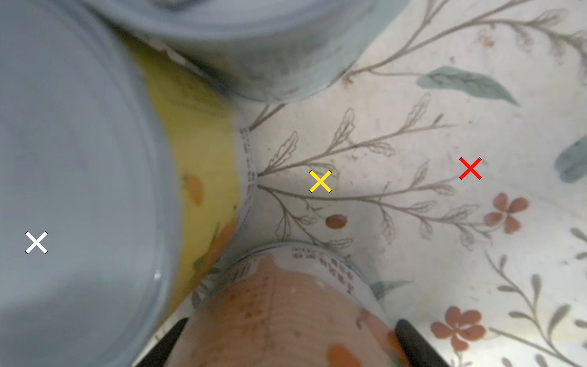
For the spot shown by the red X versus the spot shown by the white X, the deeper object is the spot shown by the red X.
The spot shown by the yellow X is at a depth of 10 cm.
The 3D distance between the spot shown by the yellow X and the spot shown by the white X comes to 8 cm.
